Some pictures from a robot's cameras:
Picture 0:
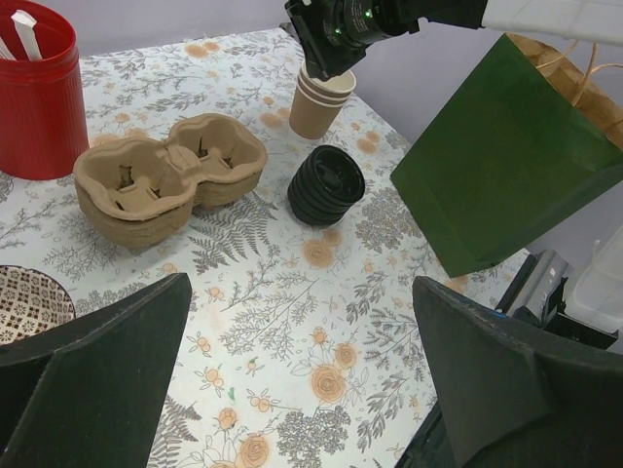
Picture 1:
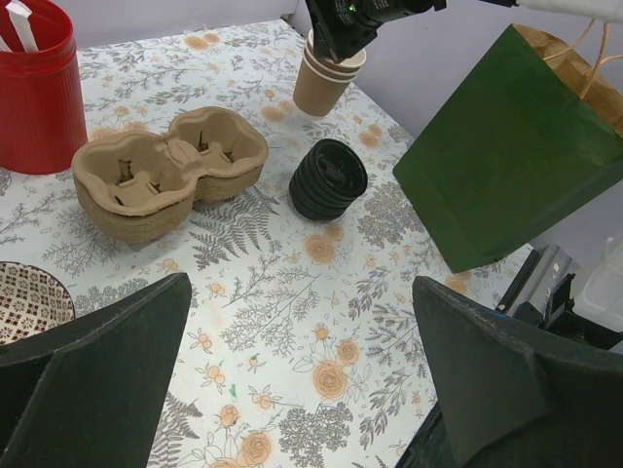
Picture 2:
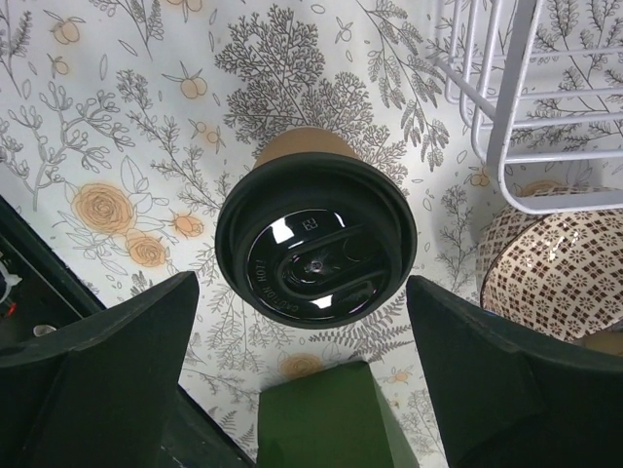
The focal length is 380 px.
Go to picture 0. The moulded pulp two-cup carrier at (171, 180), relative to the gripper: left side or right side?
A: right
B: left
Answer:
B
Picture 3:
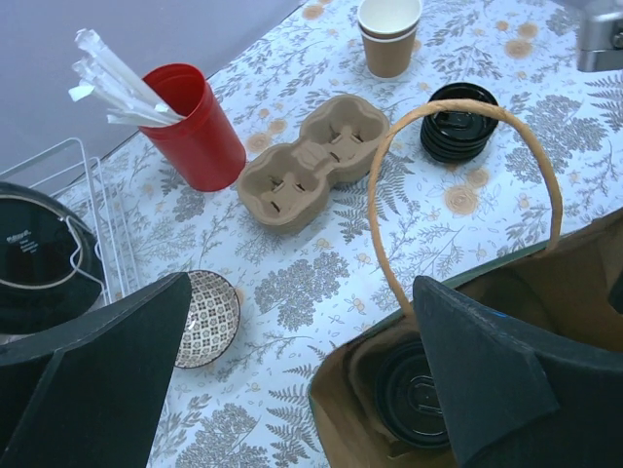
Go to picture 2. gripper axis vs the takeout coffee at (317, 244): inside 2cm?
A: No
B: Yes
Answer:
B
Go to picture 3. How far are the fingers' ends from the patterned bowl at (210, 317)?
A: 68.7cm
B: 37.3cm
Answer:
B
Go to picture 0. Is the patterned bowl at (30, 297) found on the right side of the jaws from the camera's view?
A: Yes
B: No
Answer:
B
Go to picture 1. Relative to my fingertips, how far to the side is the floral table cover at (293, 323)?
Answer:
Left: 1.2cm.
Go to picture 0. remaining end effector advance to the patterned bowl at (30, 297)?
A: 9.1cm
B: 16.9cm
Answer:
A
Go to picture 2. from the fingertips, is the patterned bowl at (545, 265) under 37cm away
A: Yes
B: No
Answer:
A
